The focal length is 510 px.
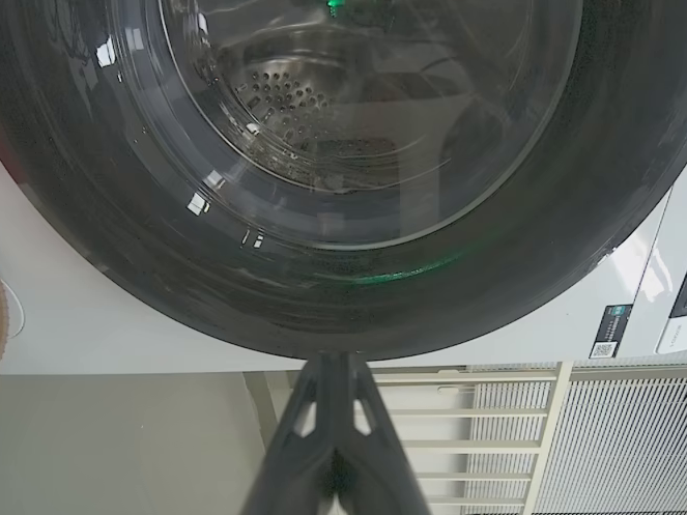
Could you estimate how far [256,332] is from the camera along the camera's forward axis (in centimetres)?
43.9

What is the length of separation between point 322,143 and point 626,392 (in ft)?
5.87

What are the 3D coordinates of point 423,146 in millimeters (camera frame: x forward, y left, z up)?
(422, -66, 88)

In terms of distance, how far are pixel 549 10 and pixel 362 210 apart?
19.5 cm

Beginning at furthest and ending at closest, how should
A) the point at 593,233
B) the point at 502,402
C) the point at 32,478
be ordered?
the point at 502,402
the point at 32,478
the point at 593,233

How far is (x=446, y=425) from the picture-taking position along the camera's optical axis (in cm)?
190.3

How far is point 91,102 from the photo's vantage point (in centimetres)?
36.4

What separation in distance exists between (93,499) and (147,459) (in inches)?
7.97

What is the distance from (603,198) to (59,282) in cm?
47.7

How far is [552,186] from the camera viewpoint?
1.247 feet

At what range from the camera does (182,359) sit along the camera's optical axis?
0.53 m

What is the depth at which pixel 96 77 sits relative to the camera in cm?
36.2

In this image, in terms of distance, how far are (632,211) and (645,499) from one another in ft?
7.69

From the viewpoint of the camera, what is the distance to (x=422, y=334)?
16.90 inches

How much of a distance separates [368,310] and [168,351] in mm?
232

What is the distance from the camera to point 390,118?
422 millimetres

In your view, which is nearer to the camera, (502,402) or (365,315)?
(365,315)

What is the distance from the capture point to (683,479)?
199.8 cm

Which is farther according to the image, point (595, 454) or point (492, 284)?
point (595, 454)

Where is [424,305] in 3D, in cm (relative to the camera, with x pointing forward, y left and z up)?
(42.8, -7.0, -4.2)

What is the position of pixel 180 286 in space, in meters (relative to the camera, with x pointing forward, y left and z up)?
(0.422, 0.136, -0.025)

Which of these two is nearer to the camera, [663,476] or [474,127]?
[474,127]

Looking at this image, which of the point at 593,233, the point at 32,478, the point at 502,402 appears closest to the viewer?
the point at 593,233
